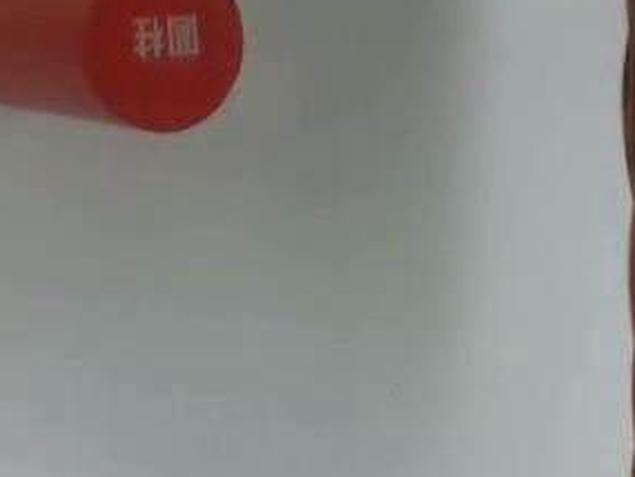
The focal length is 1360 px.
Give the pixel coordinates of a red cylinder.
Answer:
(96,41)

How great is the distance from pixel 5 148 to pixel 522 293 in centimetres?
14.4

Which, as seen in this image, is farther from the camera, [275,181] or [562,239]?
[562,239]

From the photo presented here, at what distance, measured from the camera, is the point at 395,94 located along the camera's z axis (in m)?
0.320

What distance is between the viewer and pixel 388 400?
330mm

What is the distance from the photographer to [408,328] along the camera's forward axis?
331mm

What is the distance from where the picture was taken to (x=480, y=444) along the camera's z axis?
34.9 centimetres

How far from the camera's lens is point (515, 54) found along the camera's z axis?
1.113ft

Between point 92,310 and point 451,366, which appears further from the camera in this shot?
point 451,366

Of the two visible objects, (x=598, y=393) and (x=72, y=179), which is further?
(x=598, y=393)

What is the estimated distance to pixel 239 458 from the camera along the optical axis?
308 millimetres

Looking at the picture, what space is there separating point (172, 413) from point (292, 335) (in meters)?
0.034

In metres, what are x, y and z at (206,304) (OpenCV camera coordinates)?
(-0.024, 0.014, 0.299)

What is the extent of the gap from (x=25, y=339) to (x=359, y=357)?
0.085 meters

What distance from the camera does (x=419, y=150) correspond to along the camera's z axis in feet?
1.071

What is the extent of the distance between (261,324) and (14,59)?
0.315ft

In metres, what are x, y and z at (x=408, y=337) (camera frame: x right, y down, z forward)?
(0.022, 0.024, 0.331)

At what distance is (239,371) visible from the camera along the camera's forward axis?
306mm
